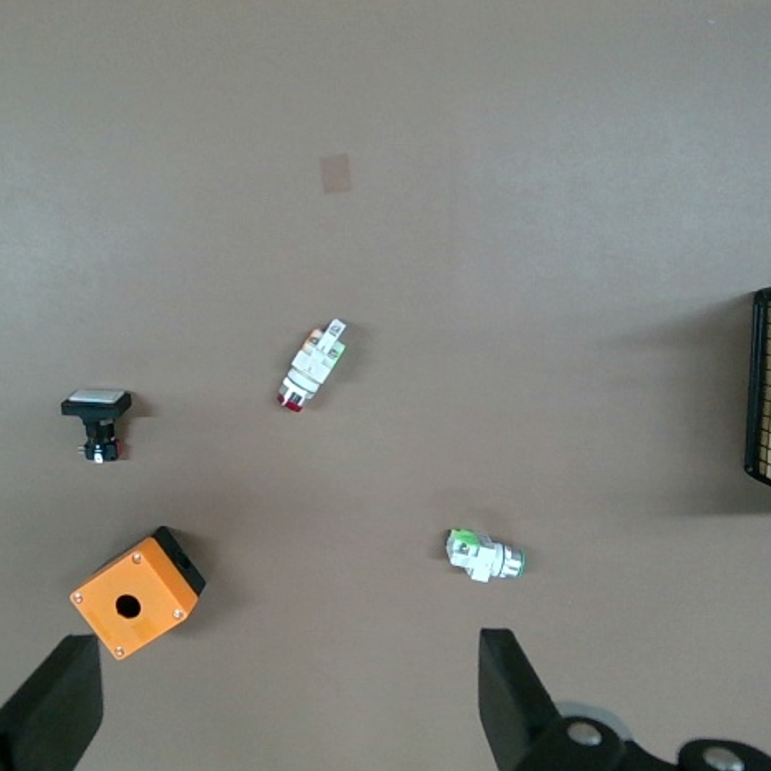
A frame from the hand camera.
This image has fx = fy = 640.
**Question:** How far would my fingertips travel in a straight line to get to the orange box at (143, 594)?
**Answer:** 0.407 metres

